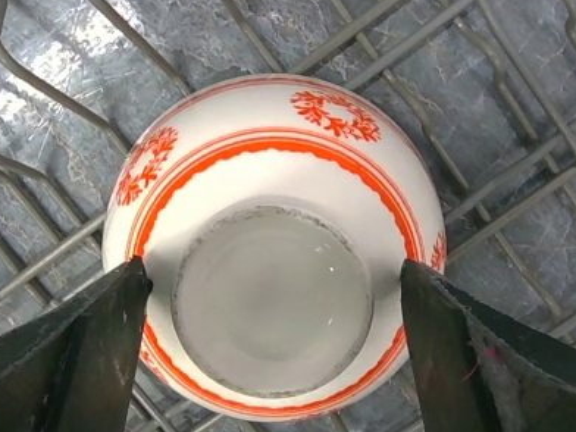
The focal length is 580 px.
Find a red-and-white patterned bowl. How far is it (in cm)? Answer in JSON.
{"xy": [272, 200], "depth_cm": 14.2}
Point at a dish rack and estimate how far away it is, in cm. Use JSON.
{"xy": [540, 5], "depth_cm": 19.4}
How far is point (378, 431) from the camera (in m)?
0.221
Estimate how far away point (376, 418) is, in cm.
22.0
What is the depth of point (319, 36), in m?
0.195
